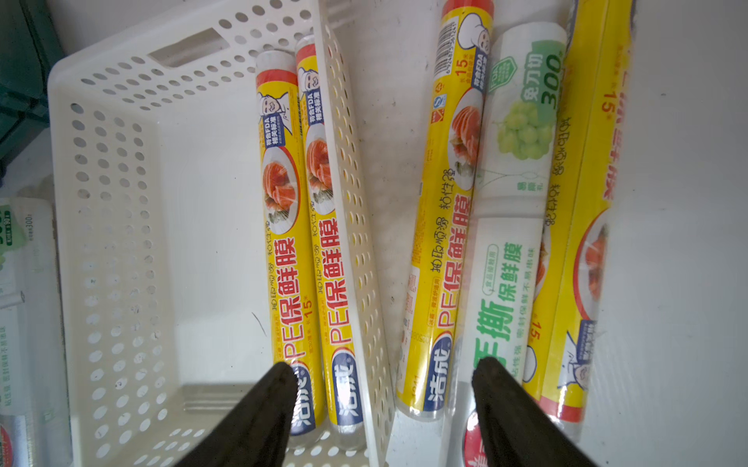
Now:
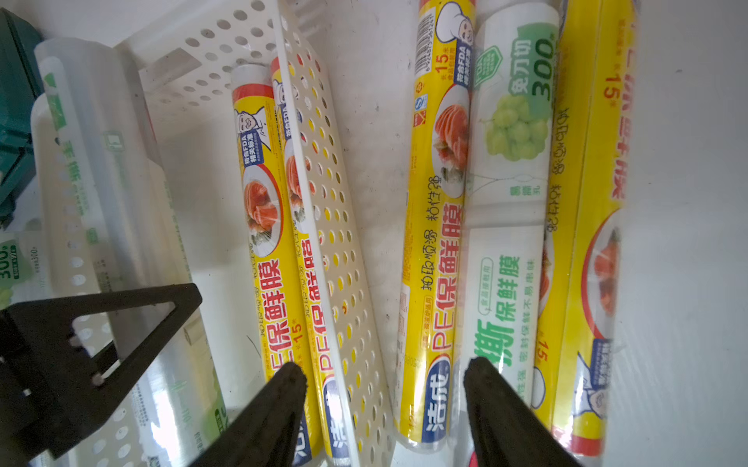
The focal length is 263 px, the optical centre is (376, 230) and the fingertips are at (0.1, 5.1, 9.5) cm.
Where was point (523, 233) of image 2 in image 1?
[526, 224]
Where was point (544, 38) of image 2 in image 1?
[553, 54]
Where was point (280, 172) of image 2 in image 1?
[300, 156]
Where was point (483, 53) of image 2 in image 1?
[499, 62]
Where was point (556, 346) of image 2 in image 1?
[548, 325]
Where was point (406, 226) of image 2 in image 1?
[419, 213]
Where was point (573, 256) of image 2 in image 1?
[568, 247]
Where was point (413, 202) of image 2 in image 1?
[427, 191]
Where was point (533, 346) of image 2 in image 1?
[528, 325]
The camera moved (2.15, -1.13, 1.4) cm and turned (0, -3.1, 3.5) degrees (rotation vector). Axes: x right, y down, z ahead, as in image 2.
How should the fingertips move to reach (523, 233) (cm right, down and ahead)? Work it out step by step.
Same point in image 1: (526, 224)
Lens distortion: small
Corrected for the turn = (526, 224) rotated by (0, 3.1, -3.5) degrees = (545, 214)
Parallax in x = 545 - 523 = 22 px
Pixels from centre = 545 - 376 = 169 px
Depth = (focal length * move right - pixels from centre * move ahead) / parallax = (263 * 2.15 - 169 * 1.4) / 22 = (565.45 - 236.6) / 22 = 328.85 / 22 = 14.9 cm
Right of the camera = (x - centre x) * depth / focal length = (523 - 376) * 14.9 / 263 = 8.3 cm
Down from the camera = (y - centre y) * depth / focal length = (233 - 230) * 14.9 / 263 = 0.2 cm
From the fingertips = (right, down, depth) - fingertips = (8.3, 0.2, 14.9) - (0.1, 5.1, 9.5) = (8.2, -4.9, 5.4) cm
If I closed now, would that point be between the fingertips? no
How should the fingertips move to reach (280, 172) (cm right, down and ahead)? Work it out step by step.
Same point in image 1: (300, 156)
Lens distortion: small
Corrected for the turn = (300, 156) rotated by (0, 3.1, -3.5) degrees = (311, 161)
Parallax in x = 311 - 280 = 31 px
Pixels from centre = 311 - 376 = -65 px
Depth = (focal length * move right - pixels from centre * move ahead) / parallax = (263 * 2.15 - (-65) * 1.4) / 31 = (565.45 - (-91)) / 31 = 656.45 / 31 = 21.2 cm
Right of the camera: about -7.7 cm
Down from the camera: about -4.3 cm
From the fingertips = (right, down, depth) - fingertips = (-7.7, -4.3, 21.2) - (0.1, 5.1, 9.5) = (-7.8, -9.4, 11.7) cm
If I closed now, would that point be between the fingertips? no
